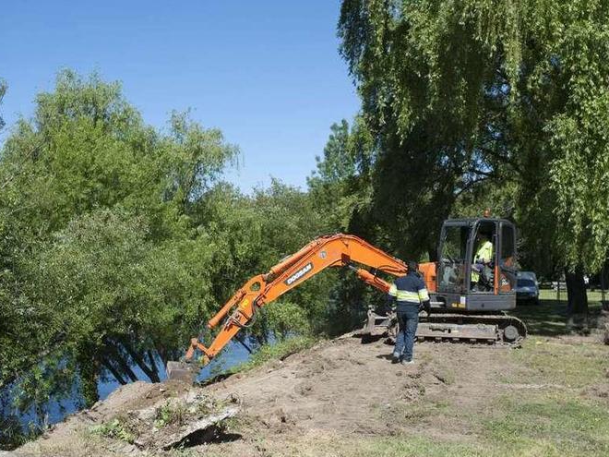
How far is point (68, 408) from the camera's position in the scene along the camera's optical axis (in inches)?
922

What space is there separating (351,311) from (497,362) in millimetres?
17725

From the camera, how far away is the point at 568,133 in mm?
16091

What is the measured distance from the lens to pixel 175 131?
31.2 metres

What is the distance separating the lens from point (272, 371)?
14440 millimetres

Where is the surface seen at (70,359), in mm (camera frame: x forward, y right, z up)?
(18324, -5638, -3160)

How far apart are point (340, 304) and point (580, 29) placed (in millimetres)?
18450

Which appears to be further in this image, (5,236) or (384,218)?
(384,218)

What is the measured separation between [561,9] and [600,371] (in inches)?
318

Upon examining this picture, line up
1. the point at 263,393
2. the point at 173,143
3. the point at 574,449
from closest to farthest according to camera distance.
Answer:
1. the point at 574,449
2. the point at 263,393
3. the point at 173,143

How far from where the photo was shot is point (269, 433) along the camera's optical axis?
8.79m

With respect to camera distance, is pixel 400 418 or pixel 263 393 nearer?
pixel 400 418

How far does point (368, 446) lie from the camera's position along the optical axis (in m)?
8.24

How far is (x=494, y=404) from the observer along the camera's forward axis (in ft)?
34.2

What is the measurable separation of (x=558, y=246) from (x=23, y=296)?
1136 cm

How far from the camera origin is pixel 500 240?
15884mm

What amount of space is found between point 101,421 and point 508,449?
570cm

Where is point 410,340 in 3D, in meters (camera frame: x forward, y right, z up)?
(13.40, 1.88, -1.99)

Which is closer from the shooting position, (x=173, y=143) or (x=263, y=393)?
(x=263, y=393)

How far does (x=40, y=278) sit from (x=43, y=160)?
11.1 metres

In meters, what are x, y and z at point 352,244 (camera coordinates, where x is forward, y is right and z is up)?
(16.04, 1.03, -0.33)

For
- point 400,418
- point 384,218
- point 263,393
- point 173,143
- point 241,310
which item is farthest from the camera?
point 173,143

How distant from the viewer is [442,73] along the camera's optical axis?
1720 centimetres
